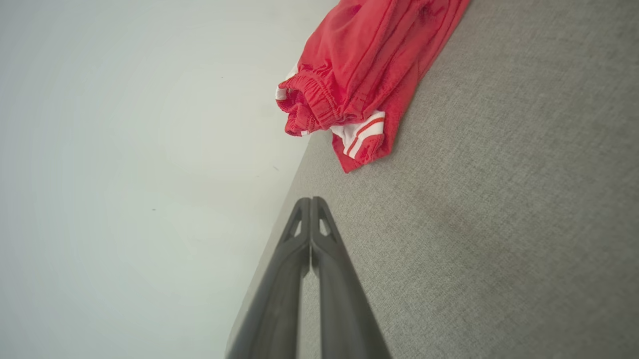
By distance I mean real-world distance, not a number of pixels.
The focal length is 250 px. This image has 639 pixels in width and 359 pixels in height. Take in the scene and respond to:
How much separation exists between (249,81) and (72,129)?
1.203ft

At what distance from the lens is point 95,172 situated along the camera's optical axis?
520 mm

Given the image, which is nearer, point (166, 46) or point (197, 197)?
point (166, 46)

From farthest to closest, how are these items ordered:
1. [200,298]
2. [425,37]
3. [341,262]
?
[200,298], [425,37], [341,262]

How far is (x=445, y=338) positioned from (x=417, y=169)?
11.6 centimetres

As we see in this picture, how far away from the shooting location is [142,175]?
54.4 cm

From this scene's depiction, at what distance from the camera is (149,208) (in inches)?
22.91

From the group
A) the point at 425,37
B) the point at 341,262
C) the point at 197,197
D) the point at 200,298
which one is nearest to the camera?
the point at 341,262

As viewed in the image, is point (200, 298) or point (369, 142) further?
point (200, 298)

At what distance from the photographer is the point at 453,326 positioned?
5.53 inches

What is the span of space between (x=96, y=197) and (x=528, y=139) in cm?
75.2

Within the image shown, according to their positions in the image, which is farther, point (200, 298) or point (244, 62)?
point (200, 298)

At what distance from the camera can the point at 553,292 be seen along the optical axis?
0.349 ft

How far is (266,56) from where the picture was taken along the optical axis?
1.586ft

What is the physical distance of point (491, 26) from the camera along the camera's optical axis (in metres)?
0.163

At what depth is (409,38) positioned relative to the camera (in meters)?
0.197

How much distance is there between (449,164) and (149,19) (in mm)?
550

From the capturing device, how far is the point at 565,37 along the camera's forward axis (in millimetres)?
121

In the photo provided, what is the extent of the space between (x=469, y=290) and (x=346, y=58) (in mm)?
193

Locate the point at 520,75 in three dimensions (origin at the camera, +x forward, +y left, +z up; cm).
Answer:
(13.9, -11.6, 7.1)

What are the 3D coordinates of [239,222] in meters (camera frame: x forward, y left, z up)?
(0.650, 0.216, -0.065)

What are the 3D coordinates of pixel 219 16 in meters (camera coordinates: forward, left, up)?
(0.437, 0.185, 0.331)

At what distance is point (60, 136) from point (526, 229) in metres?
0.727
